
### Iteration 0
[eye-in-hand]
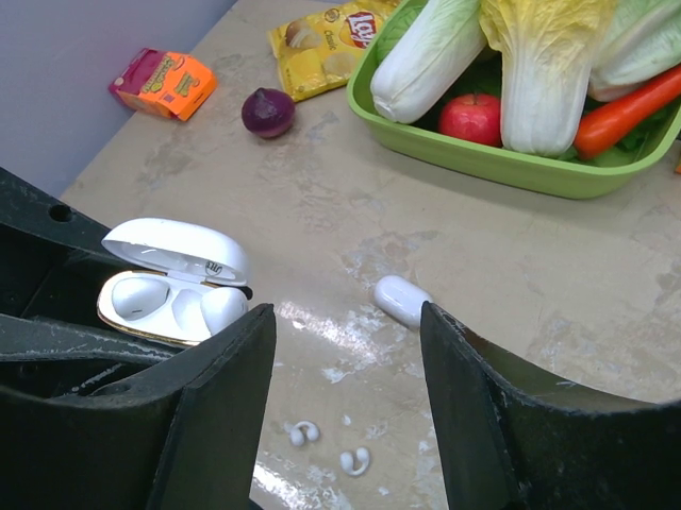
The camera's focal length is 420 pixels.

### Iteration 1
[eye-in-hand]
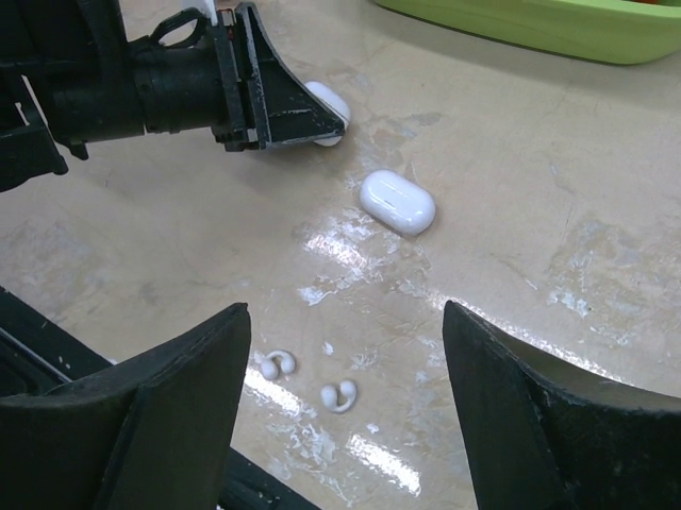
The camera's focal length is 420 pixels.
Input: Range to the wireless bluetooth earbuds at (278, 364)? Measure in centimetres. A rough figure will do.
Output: Approximately 35 centimetres.
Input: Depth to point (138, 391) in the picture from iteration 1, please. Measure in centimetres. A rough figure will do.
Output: Approximately 7 centimetres.
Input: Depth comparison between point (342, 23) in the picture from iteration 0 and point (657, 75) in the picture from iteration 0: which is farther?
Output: Point (342, 23) in the picture from iteration 0.
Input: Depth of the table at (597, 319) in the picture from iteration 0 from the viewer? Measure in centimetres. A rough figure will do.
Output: Approximately 40 centimetres.
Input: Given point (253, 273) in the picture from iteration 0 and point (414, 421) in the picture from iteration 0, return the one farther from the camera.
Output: Point (253, 273) in the picture from iteration 0.
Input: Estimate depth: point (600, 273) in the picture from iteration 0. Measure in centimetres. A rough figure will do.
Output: Approximately 42 centimetres.
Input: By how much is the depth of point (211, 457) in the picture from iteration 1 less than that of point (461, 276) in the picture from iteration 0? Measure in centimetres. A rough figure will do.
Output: 35 centimetres.
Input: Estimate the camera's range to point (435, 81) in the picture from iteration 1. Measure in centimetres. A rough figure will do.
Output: Approximately 38 centimetres.
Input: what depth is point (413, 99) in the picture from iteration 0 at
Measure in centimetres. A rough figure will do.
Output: Approximately 43 centimetres.
